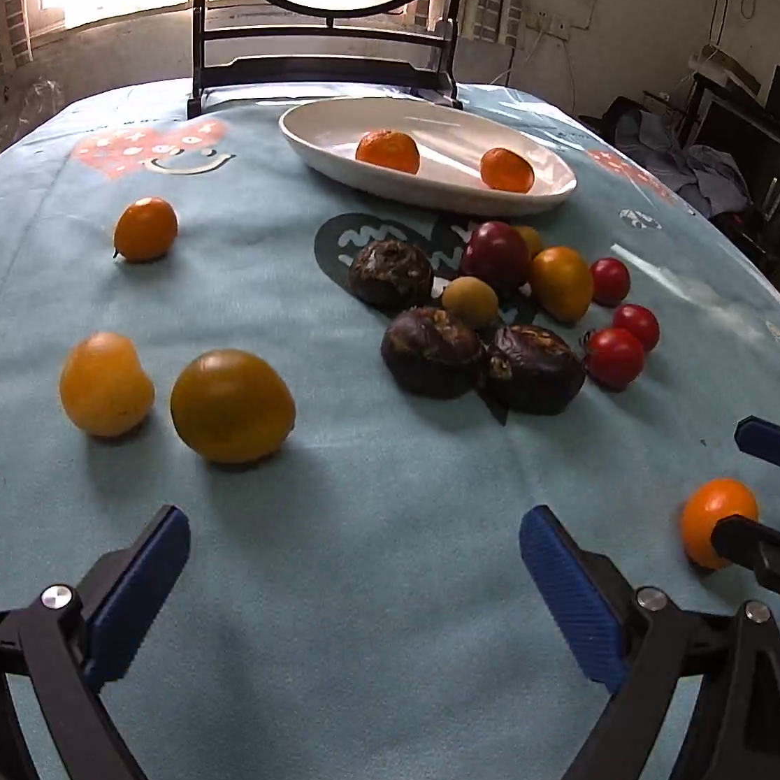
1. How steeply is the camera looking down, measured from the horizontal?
approx. 50 deg
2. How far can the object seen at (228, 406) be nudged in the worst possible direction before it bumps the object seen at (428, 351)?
approx. 4.5 centimeters
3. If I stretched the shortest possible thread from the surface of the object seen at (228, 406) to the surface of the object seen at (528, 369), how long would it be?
approx. 7.9 centimeters
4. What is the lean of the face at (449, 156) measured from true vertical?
approx. 89 deg
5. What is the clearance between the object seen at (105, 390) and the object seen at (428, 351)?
approx. 8.9 centimeters
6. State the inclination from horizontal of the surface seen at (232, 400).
approx. 41 deg
